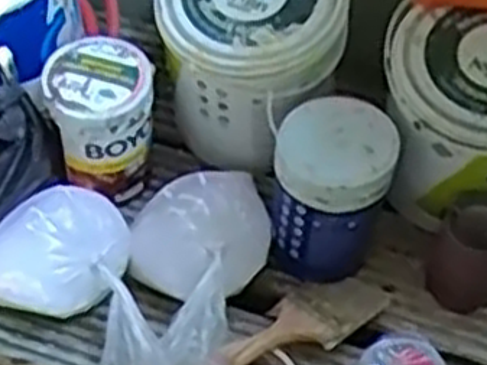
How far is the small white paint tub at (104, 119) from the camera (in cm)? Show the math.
Endpoints: (116, 38), (116, 203)
Physical size ~ 17.3 cm
Size in the image = 203 - 38 = 165 px
Focal length ~ 1010 px
Distance from the camera = focal length * physical size / size in the image = 1010 * 17.3 / 165 = 105.9 cm
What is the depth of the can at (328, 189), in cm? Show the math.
Endpoints: (334, 95), (334, 282)
Physical size ~ 18.2 cm
Size in the image = 282 - 95 = 187 px
Distance from the camera = focal length * physical size / size in the image = 1010 * 18.2 / 187 = 98.3 cm
